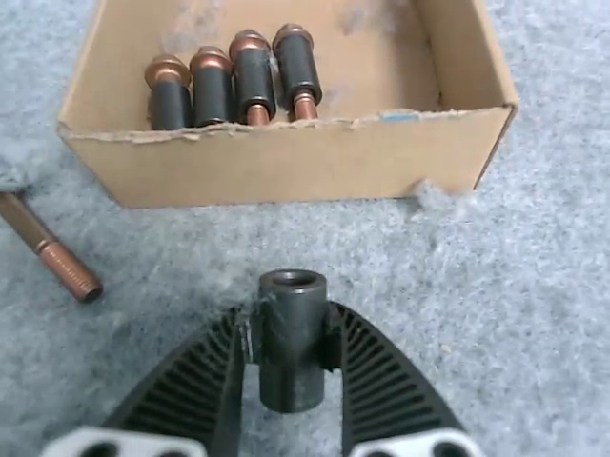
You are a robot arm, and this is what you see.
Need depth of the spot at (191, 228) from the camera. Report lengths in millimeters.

174

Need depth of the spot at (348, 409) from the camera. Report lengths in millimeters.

85

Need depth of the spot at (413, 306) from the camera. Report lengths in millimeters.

155

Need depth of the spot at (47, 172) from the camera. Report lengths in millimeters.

194

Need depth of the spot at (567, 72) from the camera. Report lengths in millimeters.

217

